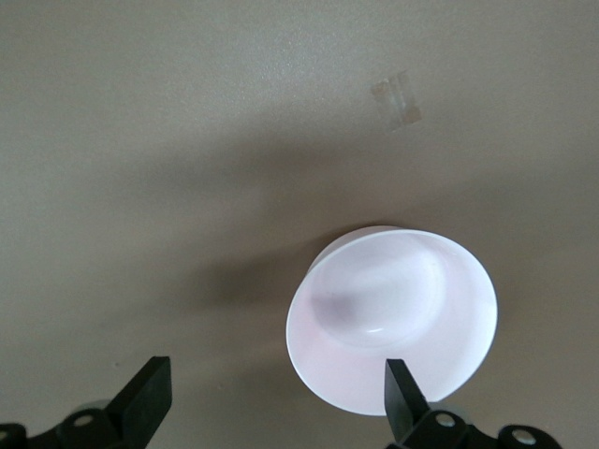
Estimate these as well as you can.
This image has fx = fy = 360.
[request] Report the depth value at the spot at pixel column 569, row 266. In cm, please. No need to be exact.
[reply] About 25 cm.
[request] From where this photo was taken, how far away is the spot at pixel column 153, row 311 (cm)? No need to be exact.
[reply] About 25 cm.
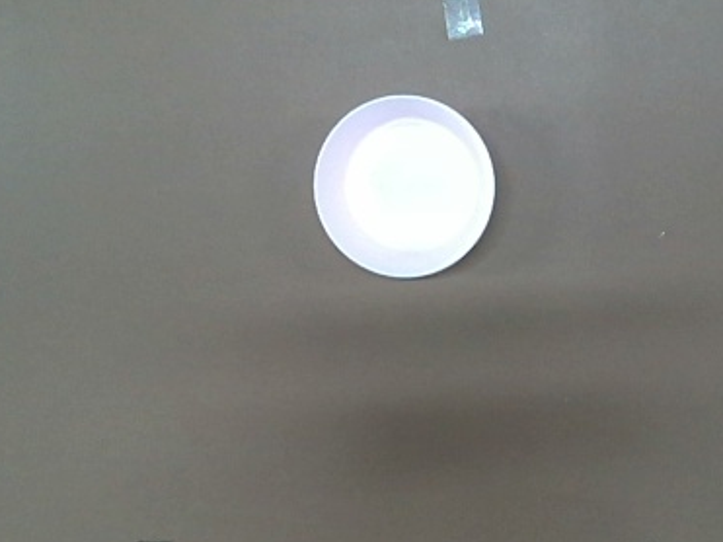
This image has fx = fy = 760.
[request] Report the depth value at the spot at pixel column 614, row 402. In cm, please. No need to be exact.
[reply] About 54 cm.
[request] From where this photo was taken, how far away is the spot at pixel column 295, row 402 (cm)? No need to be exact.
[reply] About 58 cm.
